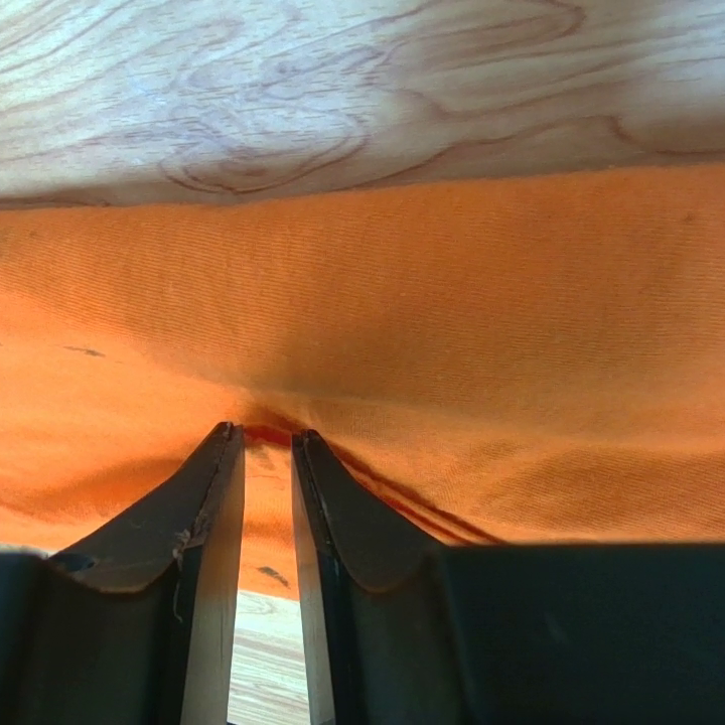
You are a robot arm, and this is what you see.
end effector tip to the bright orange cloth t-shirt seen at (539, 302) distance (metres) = 0.069
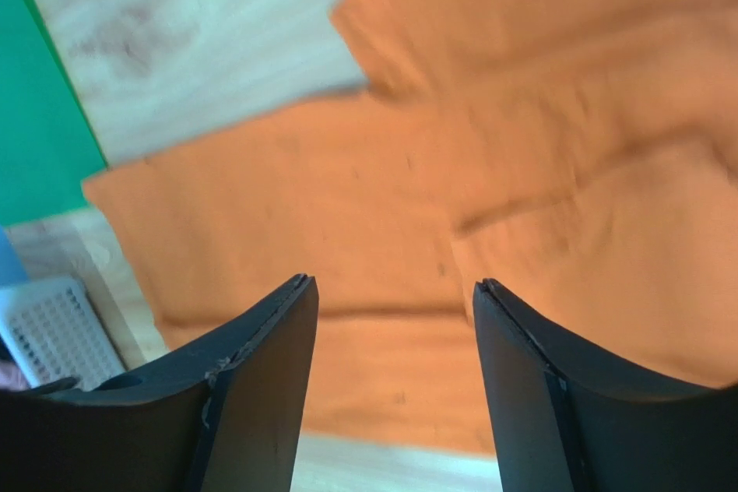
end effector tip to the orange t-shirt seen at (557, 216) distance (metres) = 0.176
